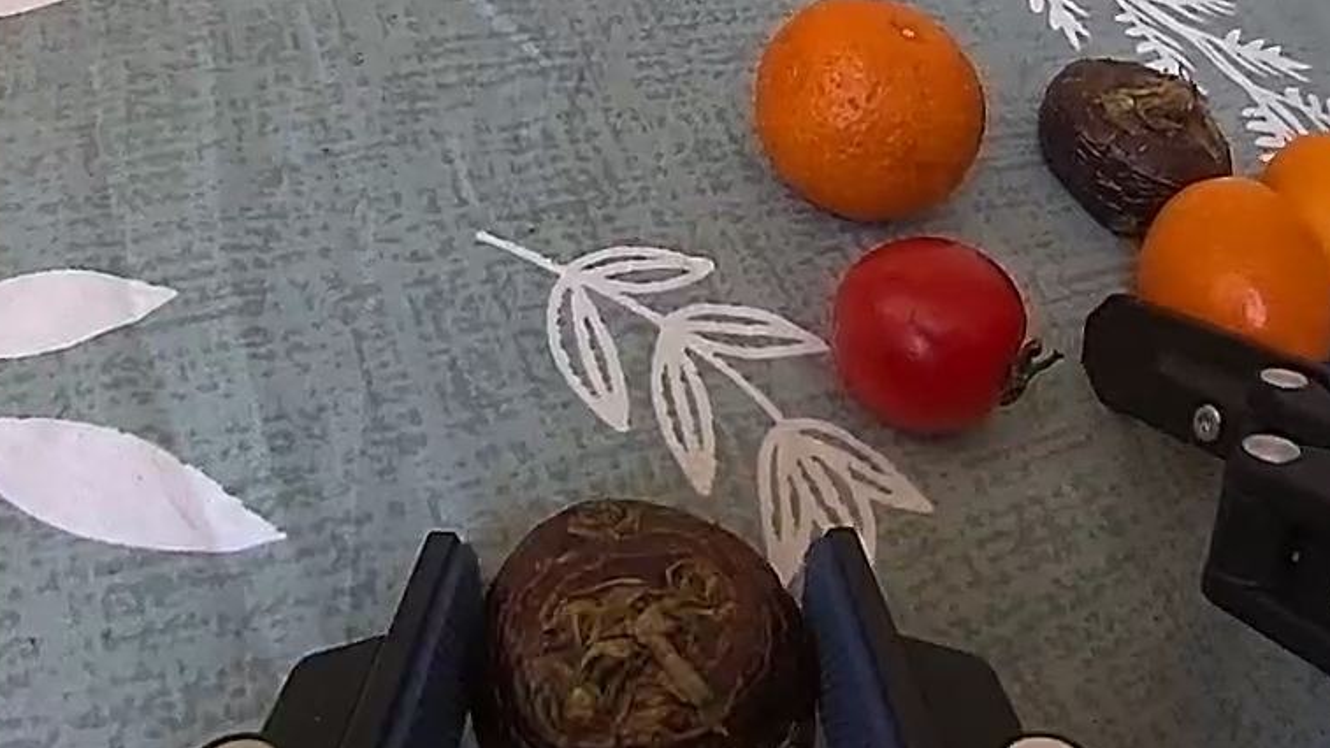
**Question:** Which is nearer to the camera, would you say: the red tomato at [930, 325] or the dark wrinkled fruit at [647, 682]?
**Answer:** The dark wrinkled fruit is the nearer one.

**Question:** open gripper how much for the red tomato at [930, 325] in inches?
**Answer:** That'd be about 1.1 inches.

